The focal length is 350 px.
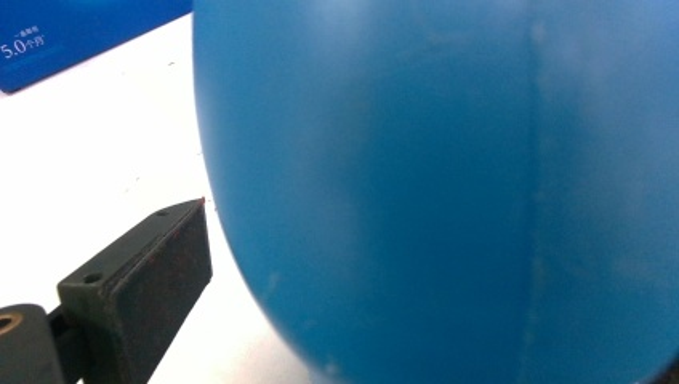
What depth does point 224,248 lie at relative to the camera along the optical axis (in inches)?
7.89

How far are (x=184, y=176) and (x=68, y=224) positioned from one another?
0.243ft

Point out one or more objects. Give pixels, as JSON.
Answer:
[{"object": "blue wall", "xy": [447, 184]}]

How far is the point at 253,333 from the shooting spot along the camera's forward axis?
17.0cm

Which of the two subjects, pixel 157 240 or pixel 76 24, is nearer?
pixel 157 240

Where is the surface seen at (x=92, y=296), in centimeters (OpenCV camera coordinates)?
(-4.3, 1.8, 6.0)

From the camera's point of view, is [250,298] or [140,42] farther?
[140,42]

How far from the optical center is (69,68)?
0.33 metres

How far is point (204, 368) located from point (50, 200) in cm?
16.3

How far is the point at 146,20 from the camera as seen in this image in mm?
360

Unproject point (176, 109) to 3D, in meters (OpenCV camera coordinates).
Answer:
(-0.132, -0.067, 0.283)

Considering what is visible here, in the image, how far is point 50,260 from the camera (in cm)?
20.0

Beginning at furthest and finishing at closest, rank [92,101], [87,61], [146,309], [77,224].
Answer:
[87,61]
[92,101]
[77,224]
[146,309]

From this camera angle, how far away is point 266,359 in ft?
0.53

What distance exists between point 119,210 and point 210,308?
0.10 meters

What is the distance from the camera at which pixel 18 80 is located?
0.993 ft

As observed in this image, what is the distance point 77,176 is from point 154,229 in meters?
0.21

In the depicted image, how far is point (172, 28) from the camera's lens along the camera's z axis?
1.224 feet
